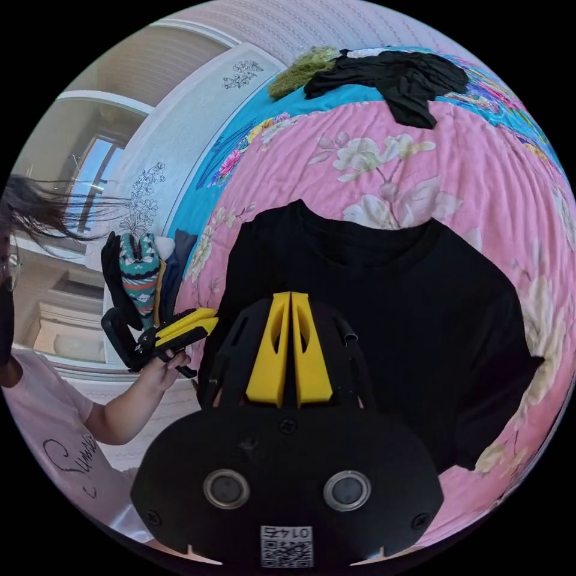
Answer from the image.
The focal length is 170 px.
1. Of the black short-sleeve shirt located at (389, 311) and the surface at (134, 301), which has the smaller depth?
the black short-sleeve shirt located at (389, 311)
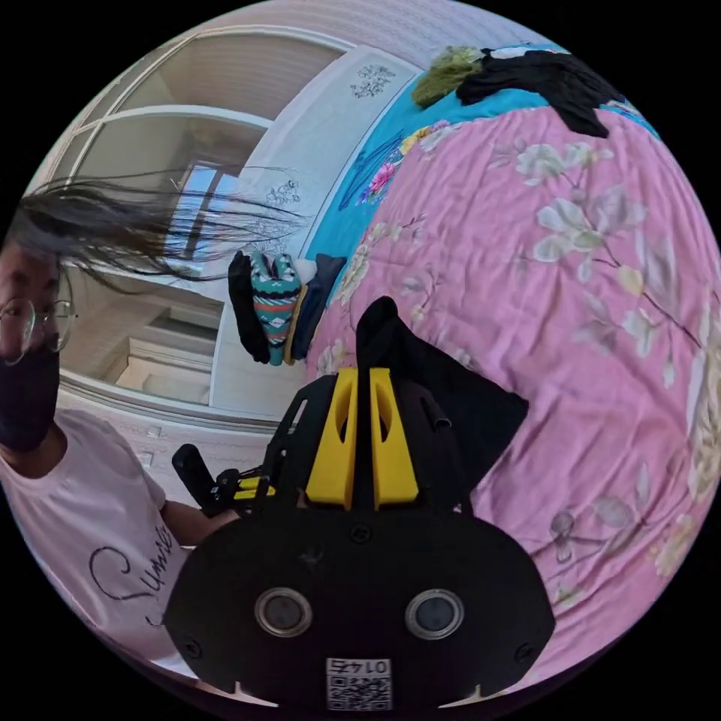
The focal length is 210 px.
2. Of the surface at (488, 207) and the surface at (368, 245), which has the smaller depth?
the surface at (488, 207)
